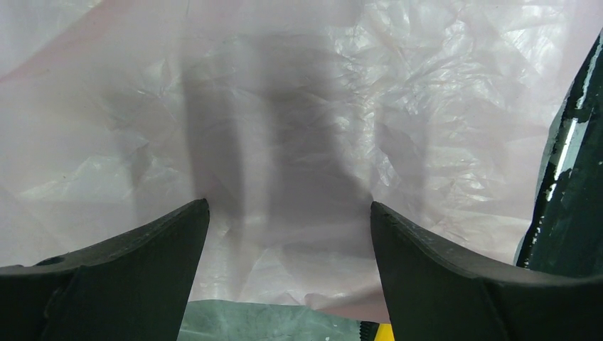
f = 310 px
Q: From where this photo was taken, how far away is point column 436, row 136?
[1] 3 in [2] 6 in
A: 2
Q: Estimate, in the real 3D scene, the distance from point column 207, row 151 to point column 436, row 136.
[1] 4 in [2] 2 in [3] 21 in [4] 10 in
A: 1
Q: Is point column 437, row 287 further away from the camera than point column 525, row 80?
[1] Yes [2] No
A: 2
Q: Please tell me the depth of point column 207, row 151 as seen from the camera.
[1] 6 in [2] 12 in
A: 1
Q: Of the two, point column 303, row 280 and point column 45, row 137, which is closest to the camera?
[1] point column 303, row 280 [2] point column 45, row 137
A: 2
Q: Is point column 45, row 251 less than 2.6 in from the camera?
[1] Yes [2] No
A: 2
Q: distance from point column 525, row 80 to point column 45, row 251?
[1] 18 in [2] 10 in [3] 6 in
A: 2
